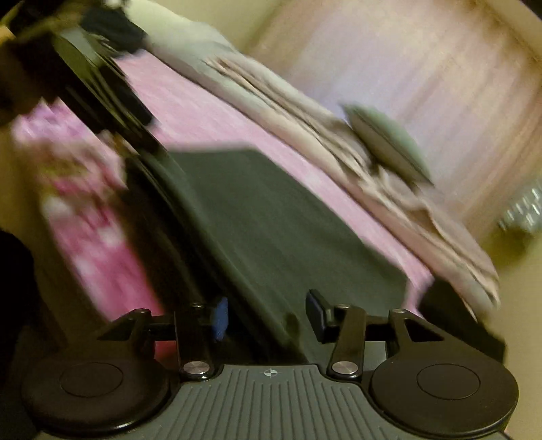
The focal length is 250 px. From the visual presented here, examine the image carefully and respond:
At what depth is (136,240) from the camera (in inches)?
7.62

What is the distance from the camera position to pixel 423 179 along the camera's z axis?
690 mm

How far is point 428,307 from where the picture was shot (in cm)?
39.2

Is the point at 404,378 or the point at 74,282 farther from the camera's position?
the point at 74,282

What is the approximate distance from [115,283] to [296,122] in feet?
2.346

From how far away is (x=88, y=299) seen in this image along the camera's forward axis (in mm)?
148

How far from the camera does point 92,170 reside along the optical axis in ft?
0.728

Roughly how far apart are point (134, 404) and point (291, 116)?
815 mm

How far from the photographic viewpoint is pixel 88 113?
0.131 metres

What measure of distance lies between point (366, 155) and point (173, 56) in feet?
2.749

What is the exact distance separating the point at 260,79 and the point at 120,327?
2.881 ft

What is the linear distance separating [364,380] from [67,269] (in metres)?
0.205

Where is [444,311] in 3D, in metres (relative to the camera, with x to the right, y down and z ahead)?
(0.342, 0.143, 0.372)

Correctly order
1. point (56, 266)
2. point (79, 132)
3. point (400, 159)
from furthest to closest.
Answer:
point (400, 159) > point (79, 132) > point (56, 266)

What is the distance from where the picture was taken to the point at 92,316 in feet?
0.463

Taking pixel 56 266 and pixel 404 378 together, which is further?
pixel 56 266

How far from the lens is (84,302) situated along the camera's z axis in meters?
0.144

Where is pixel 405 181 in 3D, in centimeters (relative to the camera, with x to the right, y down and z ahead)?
(46.3, -18.0, 72.3)

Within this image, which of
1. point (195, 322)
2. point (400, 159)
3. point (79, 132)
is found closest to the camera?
point (195, 322)

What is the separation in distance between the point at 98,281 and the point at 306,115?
75.3 cm

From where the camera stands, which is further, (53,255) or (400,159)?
(400,159)

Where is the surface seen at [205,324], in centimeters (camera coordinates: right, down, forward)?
(-2.0, 3.0, 7.9)

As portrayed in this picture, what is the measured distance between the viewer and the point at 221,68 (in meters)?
0.746
